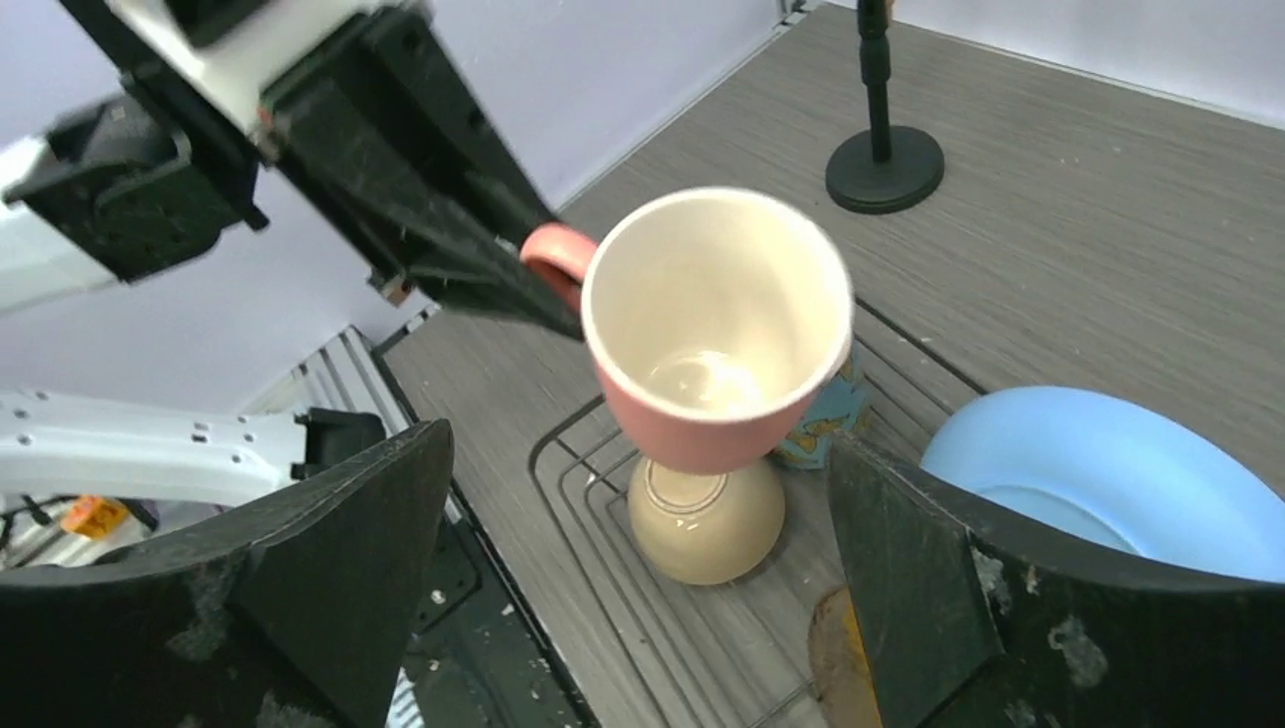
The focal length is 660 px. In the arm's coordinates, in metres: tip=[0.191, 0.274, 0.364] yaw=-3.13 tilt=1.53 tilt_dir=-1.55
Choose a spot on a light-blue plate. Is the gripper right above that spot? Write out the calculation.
Light-blue plate: pixel (1122, 472)
Where the gripper would land: (820, 693)
Gap right in the image: about 0.150 m
Gap up in the image: about 0.050 m
Image right, in the arm's axes = (cos(yaw), sin(yaw)) = (cos(-3.13), sin(-3.13)) = (-1.000, -0.012)
Image up, in the arm's axes = (-sin(yaw), cos(yaw)) = (0.012, -1.000)
Move = gap right * image right + gap up * image up = 0.150 * (-1.000, -0.012) + 0.050 * (0.012, -1.000) = (-0.149, -0.052) m
Target = tip + move = (0.191, 0.274) + (-0.149, -0.052) = (0.042, 0.222) m
Distance to move = sqrt((-0.149)^2 + (-0.052)^2) = 0.158 m
Lined up (within 0.02 m)? 0.158 >= 0.02, so no
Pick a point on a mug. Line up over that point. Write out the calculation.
Mug: pixel (712, 326)
Where the gripper would land: (820, 693)
Gap right in the image: about 0.007 m, after correcting for the viewing angle (in raw pixels, the point is left of the landing spot)
Gap up in the image: about 0.084 m
Image right, in the arm's axes = (cos(yaw), sin(yaw)) = (cos(-3.13), sin(-3.13)) = (-1.000, -0.012)
Image up, in the arm's axes = (-sin(yaw), cos(yaw)) = (0.012, -1.000)
Move = gap right * image right + gap up * image up = 0.007 * (-1.000, -0.012) + 0.084 * (0.012, -1.000) = (-0.006, -0.084) m
Target = tip + move = (0.191, 0.274) + (-0.006, -0.084) = (0.185, 0.190) m
Distance to move = sqrt((-0.006)^2 + (-0.084)^2) = 0.084 m
Lined up already (within 0.02 m)? 0.084 >= 0.02, so no
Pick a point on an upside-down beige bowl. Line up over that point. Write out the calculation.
Upside-down beige bowl: pixel (712, 524)
Where the gripper would land: (820, 693)
Gap right in the image: about -0.049 m
Gap up in the image: about 0.100 m
Image right, in the arm's axes = (cos(yaw), sin(yaw)) = (cos(-3.13), sin(-3.13)) = (-1.000, -0.012)
Image up, in the arm's axes = (-sin(yaw), cos(yaw)) = (0.012, -1.000)
Move = gap right * image right + gap up * image up = -0.049 * (-1.000, -0.012) + 0.100 * (0.012, -1.000) = (0.050, -0.099) m
Target = tip + move = (0.191, 0.274) + (0.050, -0.099) = (0.241, 0.175) m
Distance to move = sqrt(0.050^2 + (-0.099)^2) = 0.111 m
Lined up already (within 0.02 m)? 0.111 >= 0.02, so no
